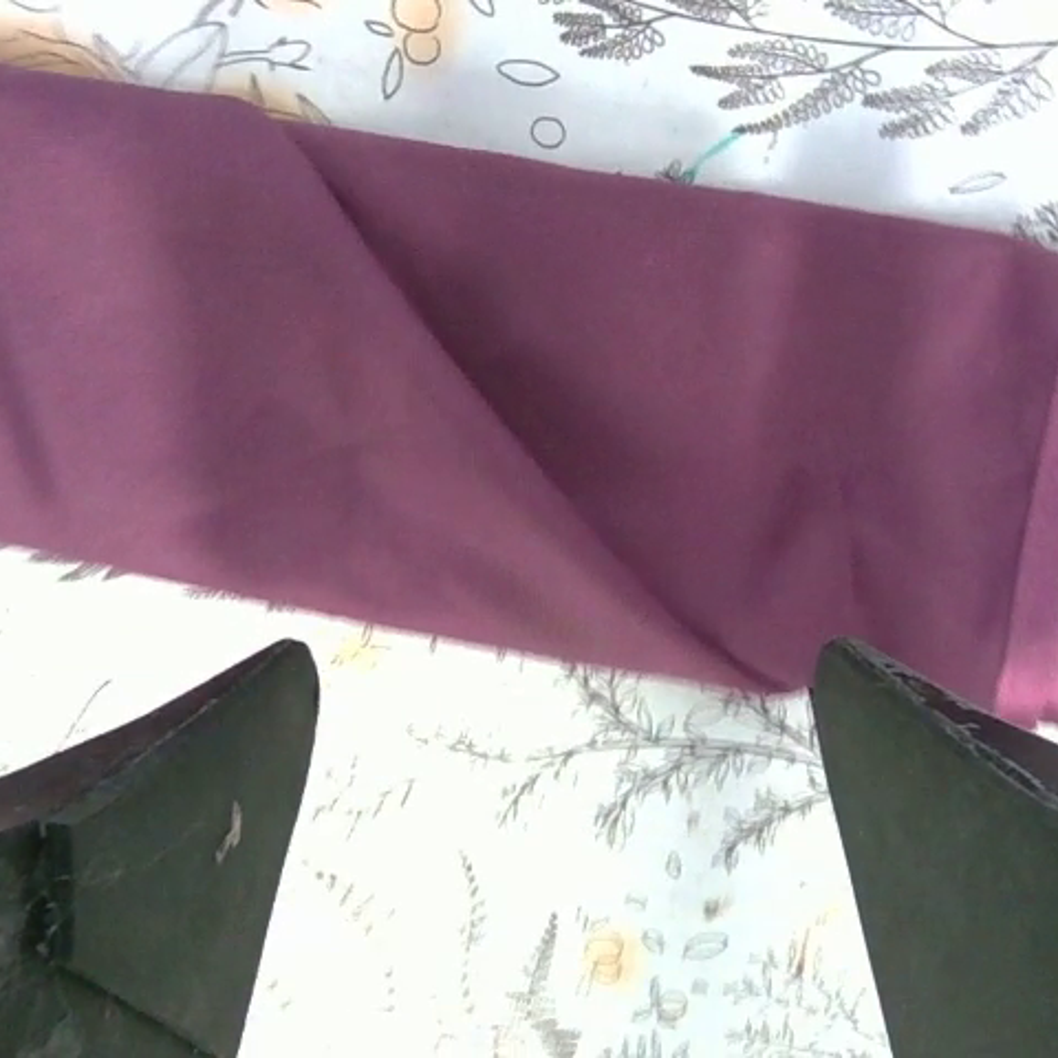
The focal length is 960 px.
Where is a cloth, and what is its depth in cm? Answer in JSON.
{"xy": [186, 340], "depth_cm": 17.1}
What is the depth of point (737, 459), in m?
0.184
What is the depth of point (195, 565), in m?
0.185
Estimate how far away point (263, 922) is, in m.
0.124
